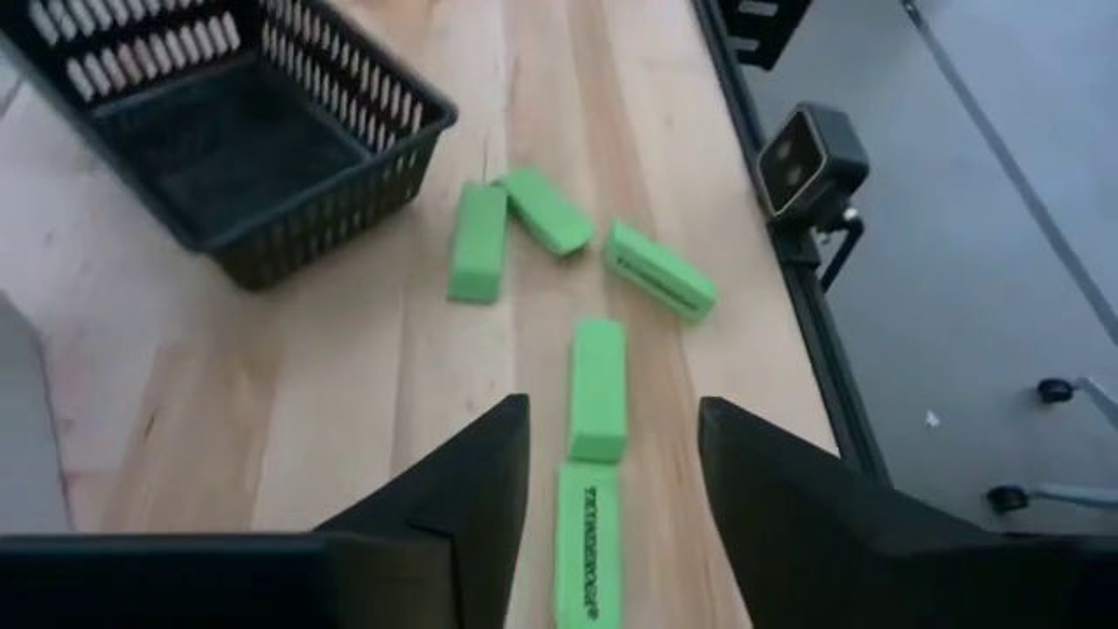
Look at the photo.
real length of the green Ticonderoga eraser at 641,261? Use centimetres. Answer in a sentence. The estimate for the length of the green Ticonderoga eraser at 641,261 is 5.6cm.
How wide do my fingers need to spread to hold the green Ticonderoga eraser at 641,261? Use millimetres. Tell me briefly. For the green Ticonderoga eraser at 641,261, the width is 20mm.
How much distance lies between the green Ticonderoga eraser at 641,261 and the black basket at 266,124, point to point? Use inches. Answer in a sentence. As the crow flies, the green Ticonderoga eraser at 641,261 to the black basket at 266,124 is 7.5in.
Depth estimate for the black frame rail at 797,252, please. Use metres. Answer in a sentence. The range from the camera to the black frame rail at 797,252 is 0.297m.
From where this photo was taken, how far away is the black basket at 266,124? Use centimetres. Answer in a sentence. Measured from the camera, the black basket at 266,124 is 26.8cm away.
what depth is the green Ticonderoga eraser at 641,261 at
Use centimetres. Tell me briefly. The green Ticonderoga eraser at 641,261 sits 25.4cm from the camera.
